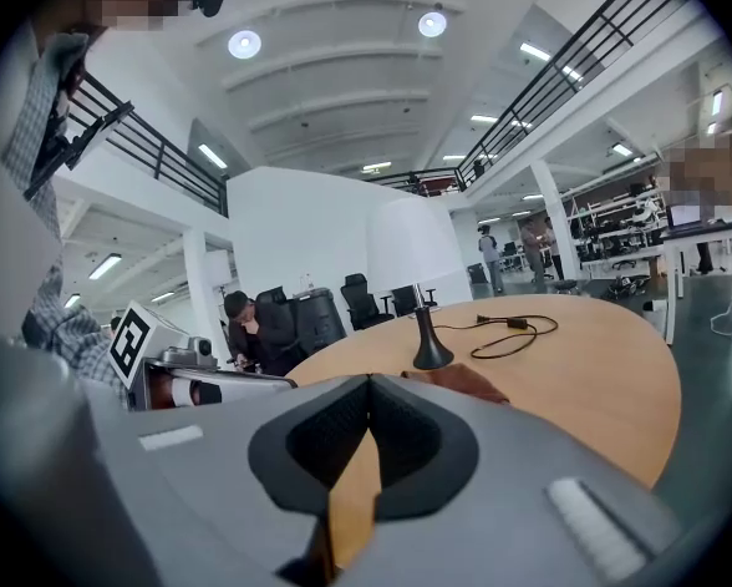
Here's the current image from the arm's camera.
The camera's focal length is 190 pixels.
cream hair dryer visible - No.
